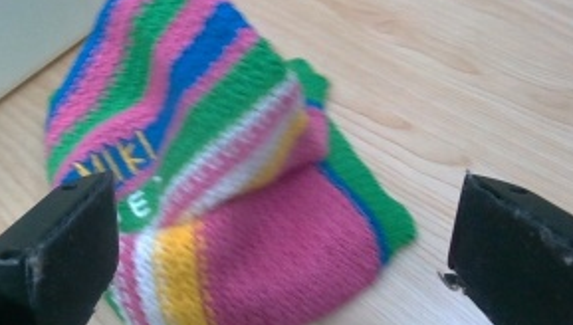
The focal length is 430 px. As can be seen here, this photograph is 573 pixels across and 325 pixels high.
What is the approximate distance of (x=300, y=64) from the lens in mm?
249

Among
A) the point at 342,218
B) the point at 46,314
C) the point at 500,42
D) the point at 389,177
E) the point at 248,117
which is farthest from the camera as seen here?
the point at 500,42

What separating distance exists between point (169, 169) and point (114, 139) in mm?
31

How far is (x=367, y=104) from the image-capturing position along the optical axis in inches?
9.45

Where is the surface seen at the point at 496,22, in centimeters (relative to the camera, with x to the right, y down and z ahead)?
(12.8, -8.6, 28.2)

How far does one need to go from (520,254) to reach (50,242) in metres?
0.08

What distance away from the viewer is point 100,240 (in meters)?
0.08

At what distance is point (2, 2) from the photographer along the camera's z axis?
18.9cm

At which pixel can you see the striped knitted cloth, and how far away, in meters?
[238,179], 0.141 meters

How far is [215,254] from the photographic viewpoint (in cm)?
14.5

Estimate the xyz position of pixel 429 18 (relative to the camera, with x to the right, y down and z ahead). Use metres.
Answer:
(0.087, -0.089, 0.280)

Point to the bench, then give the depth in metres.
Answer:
(516, 60), 0.266 metres

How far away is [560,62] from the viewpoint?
26.8 centimetres

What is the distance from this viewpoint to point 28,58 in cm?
21.9

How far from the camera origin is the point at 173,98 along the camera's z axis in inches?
5.89

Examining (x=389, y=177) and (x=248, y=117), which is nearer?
(x=248, y=117)

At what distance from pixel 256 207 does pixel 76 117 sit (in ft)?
0.28

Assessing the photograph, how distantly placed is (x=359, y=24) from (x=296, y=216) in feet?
0.48

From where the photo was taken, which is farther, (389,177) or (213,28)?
(389,177)
